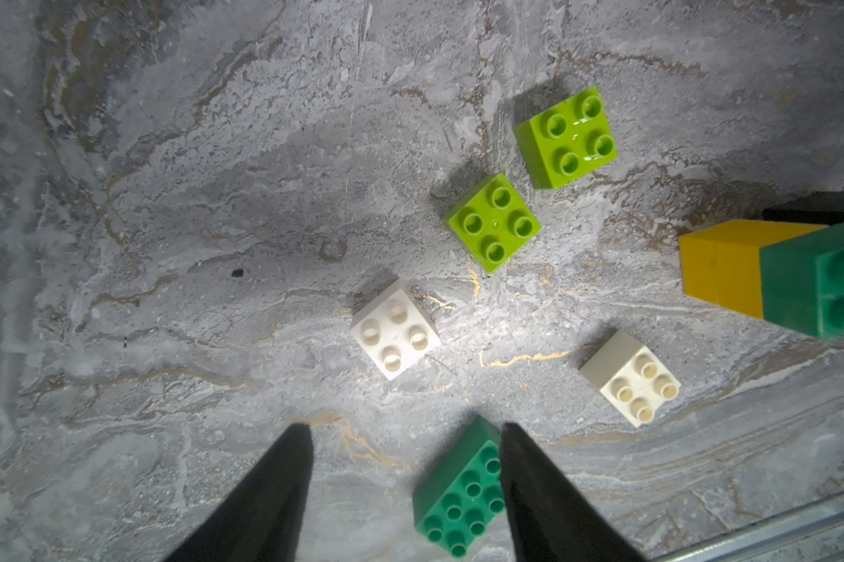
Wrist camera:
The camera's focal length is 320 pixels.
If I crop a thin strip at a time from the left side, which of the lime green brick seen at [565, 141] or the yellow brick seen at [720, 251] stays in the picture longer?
the yellow brick
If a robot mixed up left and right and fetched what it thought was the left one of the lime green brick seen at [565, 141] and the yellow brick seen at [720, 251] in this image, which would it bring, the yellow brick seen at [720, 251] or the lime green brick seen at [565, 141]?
the yellow brick
